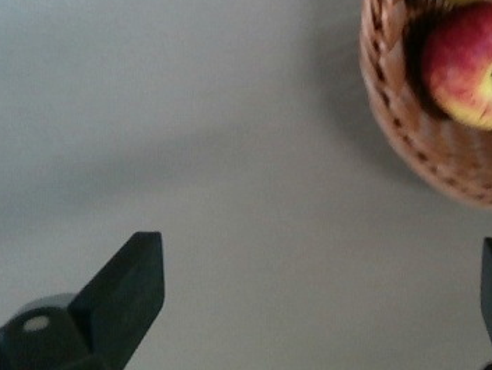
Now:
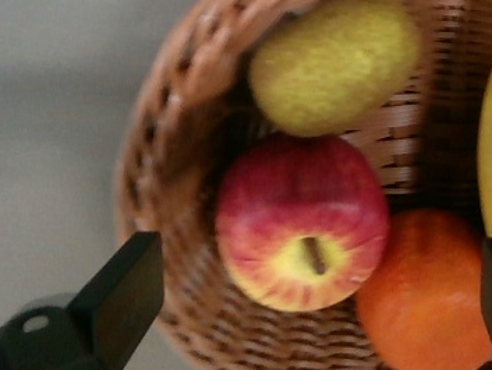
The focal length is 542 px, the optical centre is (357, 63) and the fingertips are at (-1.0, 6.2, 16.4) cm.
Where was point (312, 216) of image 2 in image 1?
out of view
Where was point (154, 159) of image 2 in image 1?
[385, 42]
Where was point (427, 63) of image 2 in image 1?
out of view
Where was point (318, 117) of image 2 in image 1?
out of view
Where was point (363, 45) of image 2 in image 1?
out of view
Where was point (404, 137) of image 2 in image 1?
out of view
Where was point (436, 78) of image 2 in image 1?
out of view
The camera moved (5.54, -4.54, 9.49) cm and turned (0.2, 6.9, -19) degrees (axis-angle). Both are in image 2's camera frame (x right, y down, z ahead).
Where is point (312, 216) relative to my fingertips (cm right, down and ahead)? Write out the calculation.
Same point in image 1: out of view, so can't triangulate
Depth by eye ≈ 20.0 cm
Right of the camera = (x - centre x) · depth / focal length = (312 - 357) · 20.0 / 542 = -1.7 cm
Down from the camera = (y - centre y) · depth / focal length = (216 - 63) · 20.0 / 542 = 5.6 cm
From the fingertips = (right, down, depth) - fingertips = (-1.7, 5.6, 20.0) - (-1.0, 6.2, 16.4) = (-0.7, -0.6, 3.6) cm
Is that point where the fingertips would close? no
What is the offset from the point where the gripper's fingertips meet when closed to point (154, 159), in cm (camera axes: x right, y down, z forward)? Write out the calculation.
Same point in image 1: (385, 42)
Lens distortion: small
With the camera's turn undone = (385, 42) rotated by (-0.2, -6.9, 19) degrees = (326, 43)
Parallax in x = 326 - 154 = 172 px
Pixels from centre = 326 - 357 = -31 px
Depth = (focal length · move right - pixels from centre · move ahead) / parallax = (542 · 5.54 - (-31) · 9.49) / 172 = (3002.68 - (-294.19)) / 172 = 3296.87 / 172 = 19.2 cm
Right of the camera = (x - centre x) · depth / focal length = (154 - 357) · 19.2 / 542 = -7.2 cm
Down from the camera = (y - centre y) · depth / focal length = (159 - 63) · 19.2 / 542 = 3.4 cm
From the fingertips = (right, down, depth) - fingertips = (-7.2, 3.4, 19.2) - (-1.0, 6.2, 16.4) = (-6.2, -2.8, 2.8) cm
Is that point where the fingertips would close? no
